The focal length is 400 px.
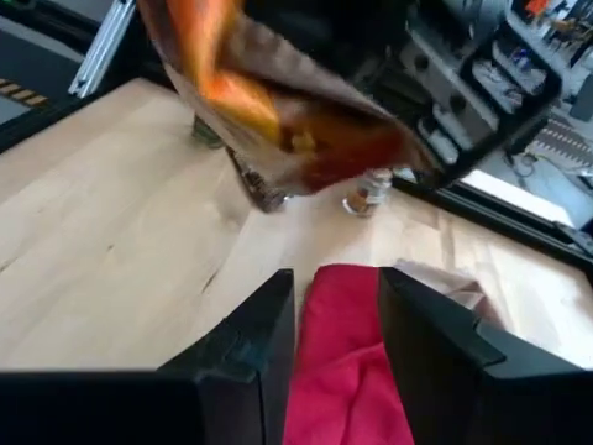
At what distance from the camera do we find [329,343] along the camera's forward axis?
0.318 m

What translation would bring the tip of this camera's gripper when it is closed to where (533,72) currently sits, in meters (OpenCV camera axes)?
(0.068, -0.068, 0.022)

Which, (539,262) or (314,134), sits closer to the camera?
(314,134)

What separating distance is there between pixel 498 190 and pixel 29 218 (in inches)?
27.96

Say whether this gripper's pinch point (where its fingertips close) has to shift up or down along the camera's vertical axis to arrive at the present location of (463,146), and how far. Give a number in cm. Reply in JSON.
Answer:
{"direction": "up", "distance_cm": 4.6}

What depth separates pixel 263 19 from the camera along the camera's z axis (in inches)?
5.21

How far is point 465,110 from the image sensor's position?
0.461 feet

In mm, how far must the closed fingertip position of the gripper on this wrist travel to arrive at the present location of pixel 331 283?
258

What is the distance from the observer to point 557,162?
3.928m

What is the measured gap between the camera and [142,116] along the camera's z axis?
1.656 ft

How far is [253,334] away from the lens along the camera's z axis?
6.9 centimetres

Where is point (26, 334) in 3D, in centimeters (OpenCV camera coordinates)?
(-18.0, 7.5, 26.3)

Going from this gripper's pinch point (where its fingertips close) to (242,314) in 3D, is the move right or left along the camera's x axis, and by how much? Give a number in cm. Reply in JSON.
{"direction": "left", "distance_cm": 2.0}

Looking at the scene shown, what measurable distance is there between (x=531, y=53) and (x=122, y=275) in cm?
30.7

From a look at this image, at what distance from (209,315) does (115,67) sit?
15.17 inches

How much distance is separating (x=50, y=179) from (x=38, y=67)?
7.103 feet

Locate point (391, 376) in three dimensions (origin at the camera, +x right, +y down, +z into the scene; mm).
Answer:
(73, 119, 312)

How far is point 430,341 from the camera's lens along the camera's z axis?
0.243 feet

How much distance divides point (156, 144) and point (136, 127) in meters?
0.038

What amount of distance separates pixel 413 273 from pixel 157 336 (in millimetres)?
260

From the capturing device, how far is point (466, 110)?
140 mm

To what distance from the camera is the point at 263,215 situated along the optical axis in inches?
17.37

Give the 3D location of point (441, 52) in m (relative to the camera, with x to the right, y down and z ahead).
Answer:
(0.052, -0.061, 0.145)

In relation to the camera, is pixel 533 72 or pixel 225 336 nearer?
pixel 225 336

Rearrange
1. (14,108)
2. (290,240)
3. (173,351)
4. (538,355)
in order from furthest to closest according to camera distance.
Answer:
(14,108), (290,240), (173,351), (538,355)

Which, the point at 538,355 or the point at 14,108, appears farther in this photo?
the point at 14,108

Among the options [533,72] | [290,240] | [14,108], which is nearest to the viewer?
[533,72]
